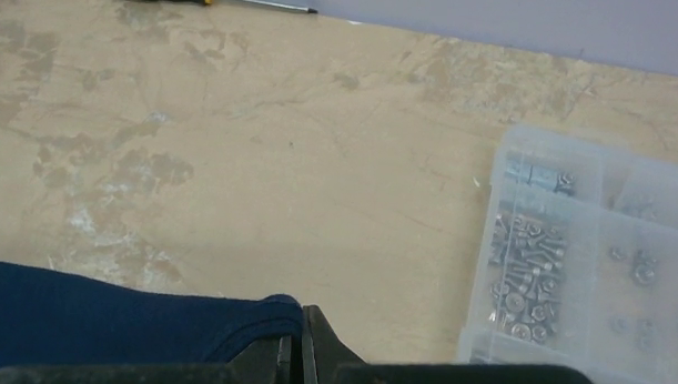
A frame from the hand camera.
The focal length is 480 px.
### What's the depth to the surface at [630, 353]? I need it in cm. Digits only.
31.8

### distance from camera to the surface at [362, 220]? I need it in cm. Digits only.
35.6

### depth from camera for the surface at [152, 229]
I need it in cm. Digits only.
34.2

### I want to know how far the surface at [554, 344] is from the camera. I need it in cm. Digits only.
31.7

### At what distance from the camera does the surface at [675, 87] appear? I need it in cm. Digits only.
43.0

